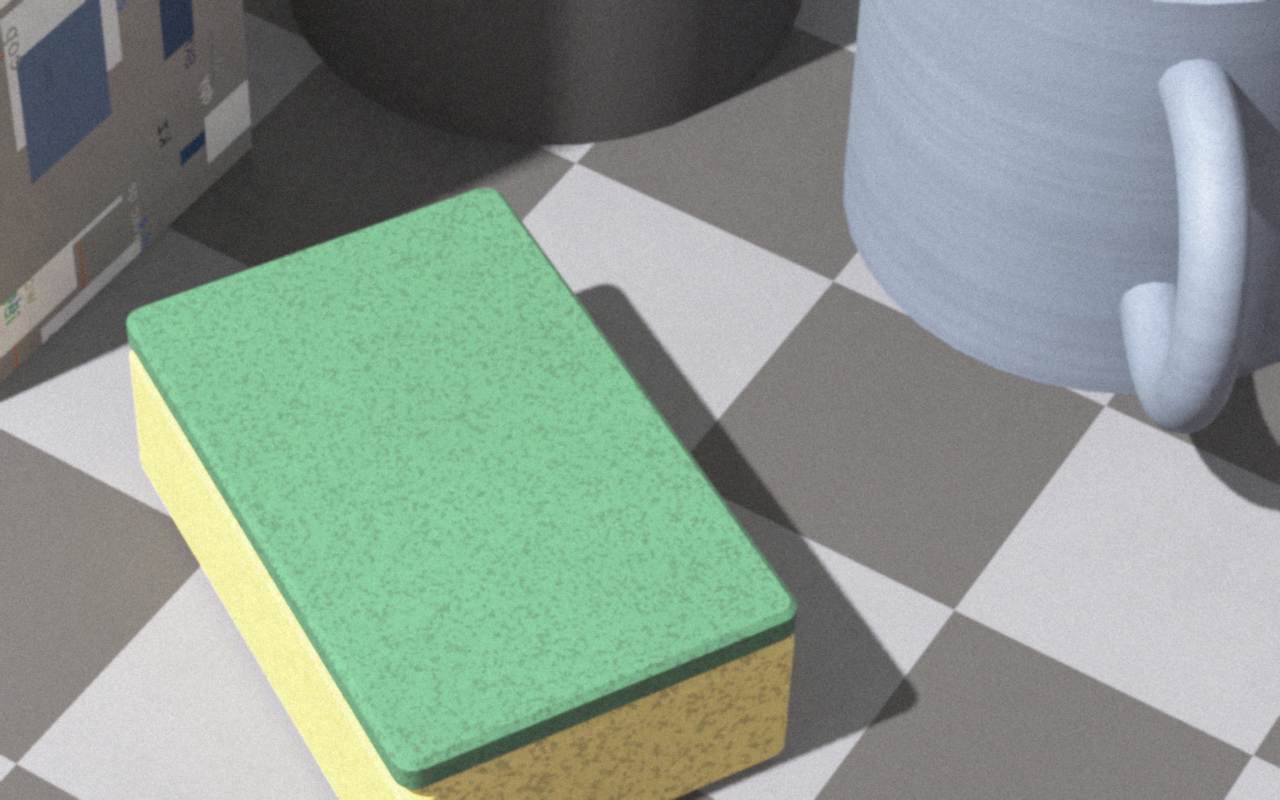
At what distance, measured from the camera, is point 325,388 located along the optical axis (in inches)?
20.58

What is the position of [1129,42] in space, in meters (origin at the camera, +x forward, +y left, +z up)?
(0.519, -0.068, 0.049)

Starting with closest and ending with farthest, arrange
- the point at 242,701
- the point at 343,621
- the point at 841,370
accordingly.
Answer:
the point at 343,621 → the point at 242,701 → the point at 841,370

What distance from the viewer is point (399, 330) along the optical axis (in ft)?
1.74

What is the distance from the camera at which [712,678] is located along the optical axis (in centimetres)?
50.0

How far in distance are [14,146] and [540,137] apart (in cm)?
9.8

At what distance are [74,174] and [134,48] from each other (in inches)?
0.82

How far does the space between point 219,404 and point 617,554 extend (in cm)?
6.1

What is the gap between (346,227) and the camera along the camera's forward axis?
23.25 inches

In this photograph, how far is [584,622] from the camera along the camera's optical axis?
49.6 cm

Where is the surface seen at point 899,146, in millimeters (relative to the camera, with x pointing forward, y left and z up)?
(562, -39, 38)

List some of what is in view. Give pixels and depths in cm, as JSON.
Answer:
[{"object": "mug", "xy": [1075, 188], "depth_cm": 54.1}]

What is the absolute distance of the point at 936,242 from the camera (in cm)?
56.5

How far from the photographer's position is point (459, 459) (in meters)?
0.52

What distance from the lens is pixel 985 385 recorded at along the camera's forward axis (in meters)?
0.57

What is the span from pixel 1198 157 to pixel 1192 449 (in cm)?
7.0

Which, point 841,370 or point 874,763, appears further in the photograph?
point 841,370

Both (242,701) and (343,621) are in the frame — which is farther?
(242,701)
